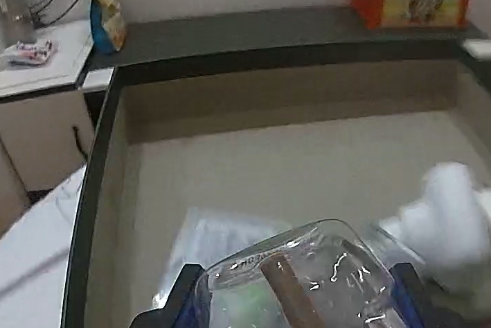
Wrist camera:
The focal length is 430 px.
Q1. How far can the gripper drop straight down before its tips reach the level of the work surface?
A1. 8.5 cm.

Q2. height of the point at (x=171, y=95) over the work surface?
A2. 2.7 cm.

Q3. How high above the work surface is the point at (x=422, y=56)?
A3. 3.8 cm.

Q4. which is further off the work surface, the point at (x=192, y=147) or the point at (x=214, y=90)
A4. The point at (x=214, y=90).

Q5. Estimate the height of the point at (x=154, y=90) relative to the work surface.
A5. 3.2 cm.

